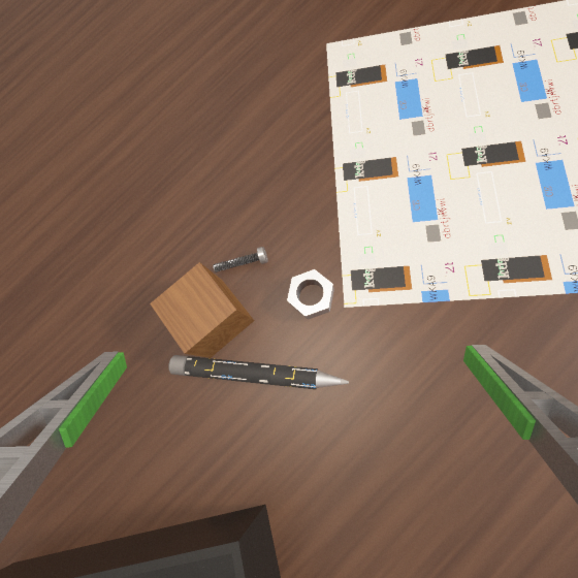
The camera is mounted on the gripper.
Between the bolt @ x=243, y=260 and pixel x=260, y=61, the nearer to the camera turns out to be the bolt @ x=243, y=260.
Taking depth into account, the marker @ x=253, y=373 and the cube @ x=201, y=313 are 2 inches apart.
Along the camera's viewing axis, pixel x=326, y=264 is 9 inches out.
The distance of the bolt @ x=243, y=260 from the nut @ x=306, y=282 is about 2 inches.
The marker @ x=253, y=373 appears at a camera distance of 8 inches.
